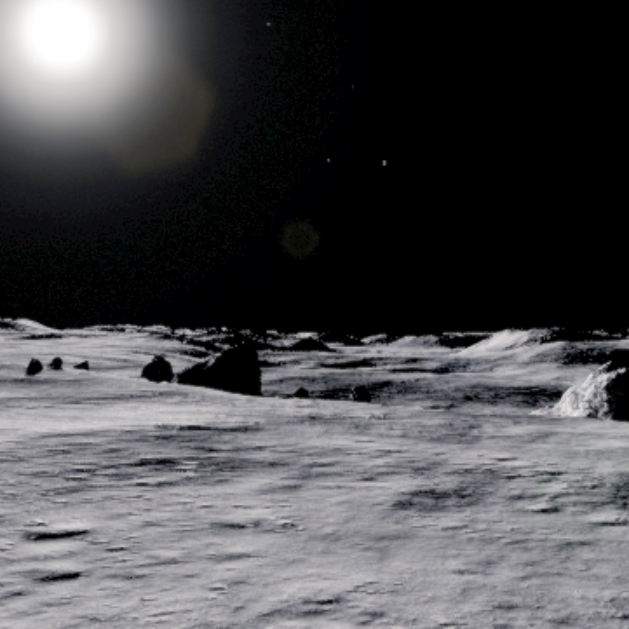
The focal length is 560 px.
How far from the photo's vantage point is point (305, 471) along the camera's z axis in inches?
935

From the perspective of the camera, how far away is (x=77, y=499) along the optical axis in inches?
755

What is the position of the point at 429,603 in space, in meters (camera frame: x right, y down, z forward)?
(2.41, 5.96, 11.41)

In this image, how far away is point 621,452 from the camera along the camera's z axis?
28610mm

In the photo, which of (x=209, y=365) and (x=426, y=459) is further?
(x=209, y=365)

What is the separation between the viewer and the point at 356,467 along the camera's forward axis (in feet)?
80.7

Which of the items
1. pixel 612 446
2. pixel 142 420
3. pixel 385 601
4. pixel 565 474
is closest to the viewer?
pixel 385 601

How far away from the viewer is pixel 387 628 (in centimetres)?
1040

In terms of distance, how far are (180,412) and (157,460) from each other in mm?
16612

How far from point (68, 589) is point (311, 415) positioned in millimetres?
29337

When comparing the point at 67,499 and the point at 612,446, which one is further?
the point at 612,446

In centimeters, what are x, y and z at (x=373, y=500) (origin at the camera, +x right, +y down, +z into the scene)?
(216, 656, 1944)

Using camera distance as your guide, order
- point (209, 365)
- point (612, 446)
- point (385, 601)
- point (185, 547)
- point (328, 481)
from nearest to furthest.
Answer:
point (385, 601), point (185, 547), point (328, 481), point (612, 446), point (209, 365)

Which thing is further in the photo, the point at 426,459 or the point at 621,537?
the point at 426,459

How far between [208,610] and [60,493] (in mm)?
10725

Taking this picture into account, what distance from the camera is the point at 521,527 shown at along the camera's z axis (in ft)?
54.6

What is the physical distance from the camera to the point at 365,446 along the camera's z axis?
29.6 m

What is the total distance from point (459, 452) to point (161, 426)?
704 inches

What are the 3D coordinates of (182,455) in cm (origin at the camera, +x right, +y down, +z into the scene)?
(-590, 657, 2643)

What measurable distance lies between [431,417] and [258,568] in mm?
29440

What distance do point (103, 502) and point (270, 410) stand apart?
2495cm

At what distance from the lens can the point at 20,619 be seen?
10.9 meters

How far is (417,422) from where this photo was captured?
126ft
